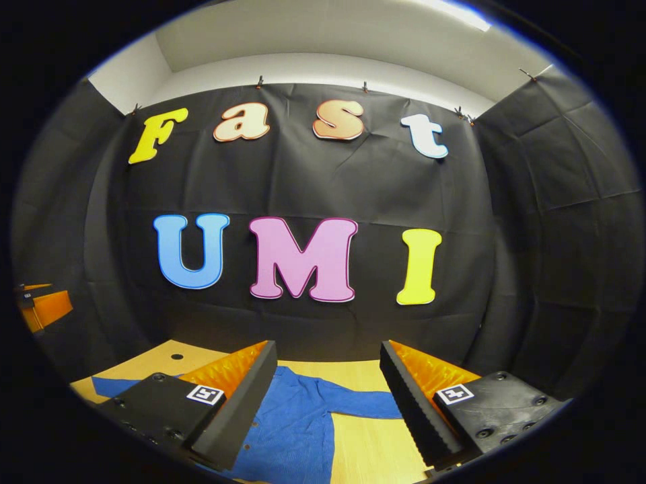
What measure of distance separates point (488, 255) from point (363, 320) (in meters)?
0.640

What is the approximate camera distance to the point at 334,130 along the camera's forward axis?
71.7cm

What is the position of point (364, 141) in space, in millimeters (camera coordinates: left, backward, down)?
(-155, -721, -433)

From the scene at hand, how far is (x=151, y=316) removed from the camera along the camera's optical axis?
0.672 m

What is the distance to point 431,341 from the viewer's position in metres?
0.738

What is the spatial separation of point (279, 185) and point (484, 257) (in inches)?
35.06

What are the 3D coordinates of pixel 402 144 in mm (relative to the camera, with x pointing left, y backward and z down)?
(-310, -727, -438)

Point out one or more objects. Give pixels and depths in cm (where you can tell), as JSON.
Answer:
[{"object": "jacket", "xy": [291, 429]}, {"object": "sleeve", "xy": [365, 404], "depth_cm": 44.7}]

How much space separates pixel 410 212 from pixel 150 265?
3.442ft

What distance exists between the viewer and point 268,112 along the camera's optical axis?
689mm

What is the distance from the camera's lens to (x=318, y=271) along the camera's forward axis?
0.705 metres

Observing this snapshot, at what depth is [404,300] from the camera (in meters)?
0.725

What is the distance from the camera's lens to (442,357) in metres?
0.732

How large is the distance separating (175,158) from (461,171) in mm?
1198

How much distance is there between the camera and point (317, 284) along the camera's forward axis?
2.317 feet
